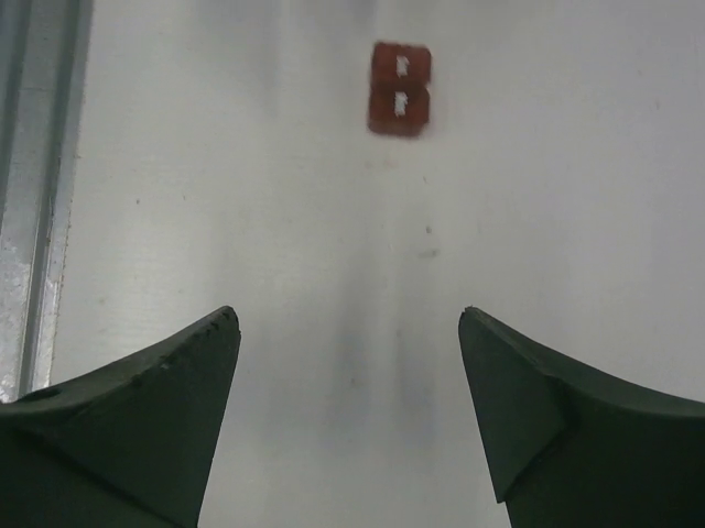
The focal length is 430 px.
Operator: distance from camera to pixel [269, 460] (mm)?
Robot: 265
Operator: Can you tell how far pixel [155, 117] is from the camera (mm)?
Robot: 279
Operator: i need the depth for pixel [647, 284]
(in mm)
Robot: 306
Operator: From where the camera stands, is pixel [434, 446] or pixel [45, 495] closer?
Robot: pixel [45, 495]
